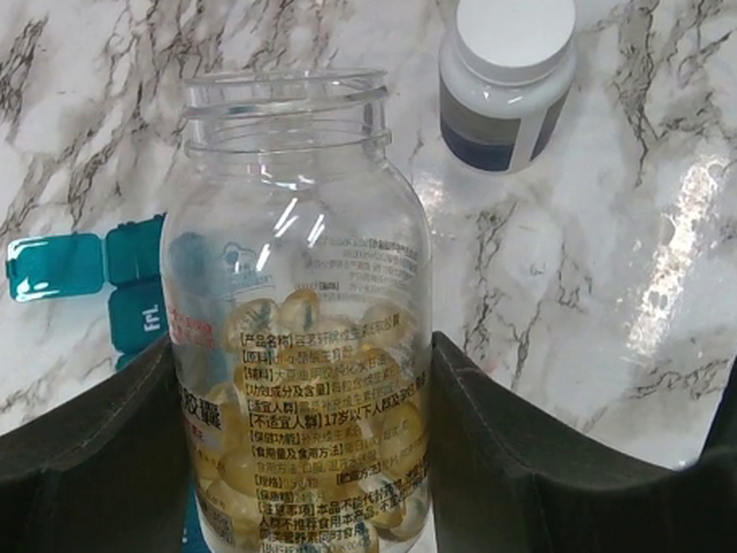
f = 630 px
Query: Next: depth of the containers located at (x=78, y=263) minus depth of the pills located at (x=305, y=494). I need it in centimeters.
Result: 16.5
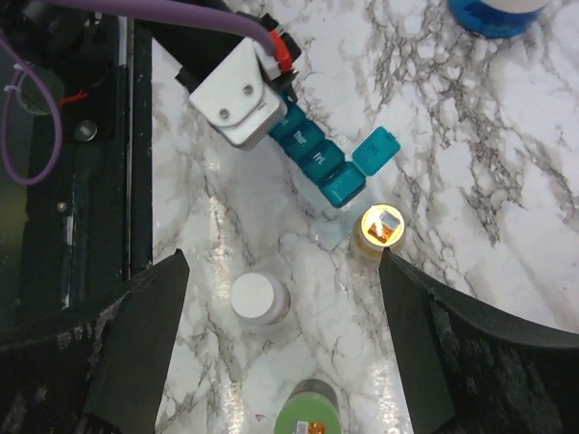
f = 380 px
Query: Next: depth of the spot at pixel (x=569, y=238) minus depth of the pills located at (x=381, y=227). I need it in centimeters.
Result: 7.2
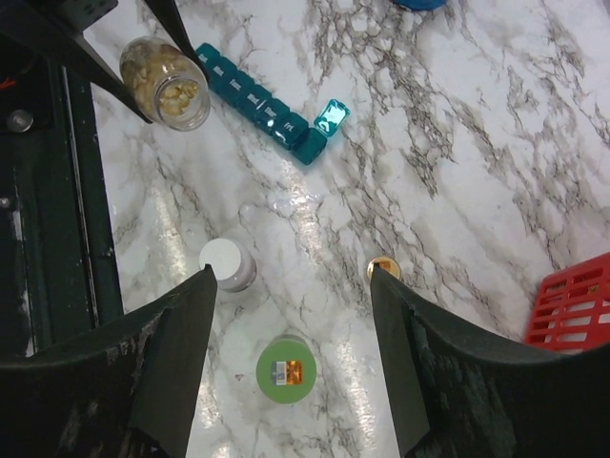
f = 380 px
Query: Next: depth of the spot at pixel (x=448, y=78) minus depth of the spot at pixel (x=86, y=301). I need it in centimeters.
Result: 7.5
